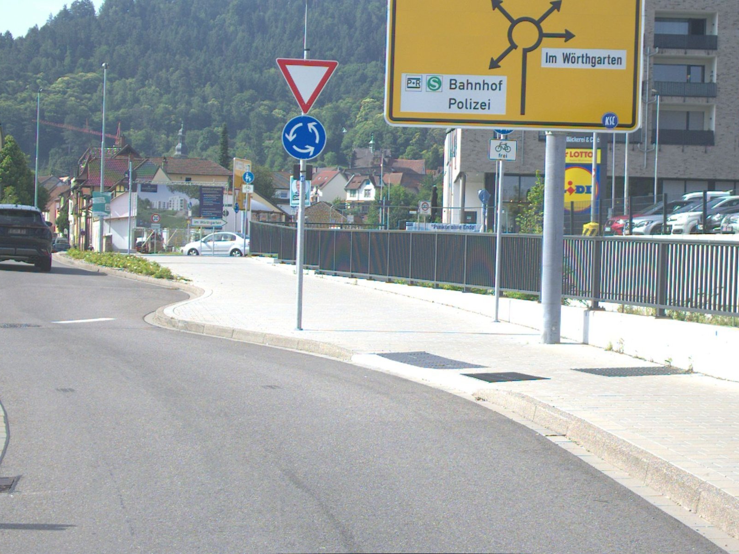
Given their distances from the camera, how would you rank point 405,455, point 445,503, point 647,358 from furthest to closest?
point 647,358 > point 405,455 > point 445,503

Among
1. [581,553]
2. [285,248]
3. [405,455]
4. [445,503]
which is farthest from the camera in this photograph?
[285,248]

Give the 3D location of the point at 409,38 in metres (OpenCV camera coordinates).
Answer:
(0.49, -2.90, 19.35)

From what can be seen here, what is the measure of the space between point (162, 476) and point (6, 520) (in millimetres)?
1583

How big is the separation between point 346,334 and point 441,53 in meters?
3.68

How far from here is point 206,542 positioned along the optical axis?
25.3ft

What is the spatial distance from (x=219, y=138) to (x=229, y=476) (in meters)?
12.0

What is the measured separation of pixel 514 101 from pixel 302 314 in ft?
20.5

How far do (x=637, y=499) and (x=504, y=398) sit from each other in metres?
4.81

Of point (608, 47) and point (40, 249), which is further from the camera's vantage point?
point (40, 249)

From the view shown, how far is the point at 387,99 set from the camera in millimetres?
19463

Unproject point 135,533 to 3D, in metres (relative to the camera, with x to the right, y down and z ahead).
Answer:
(-1.17, 1.27, 7.92)

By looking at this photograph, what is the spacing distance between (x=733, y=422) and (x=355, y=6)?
9444 mm

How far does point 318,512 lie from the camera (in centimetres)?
838

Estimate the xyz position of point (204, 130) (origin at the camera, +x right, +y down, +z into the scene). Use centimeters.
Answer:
(-220, -194, 2116)

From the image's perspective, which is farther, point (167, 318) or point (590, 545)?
point (167, 318)

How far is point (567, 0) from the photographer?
1917 cm

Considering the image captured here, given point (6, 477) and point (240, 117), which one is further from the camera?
point (240, 117)

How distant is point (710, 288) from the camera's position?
16.0 meters

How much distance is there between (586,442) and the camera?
36.1 feet

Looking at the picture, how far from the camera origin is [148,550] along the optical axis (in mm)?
7525

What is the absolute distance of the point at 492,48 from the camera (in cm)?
1927

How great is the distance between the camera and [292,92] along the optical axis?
21099 millimetres
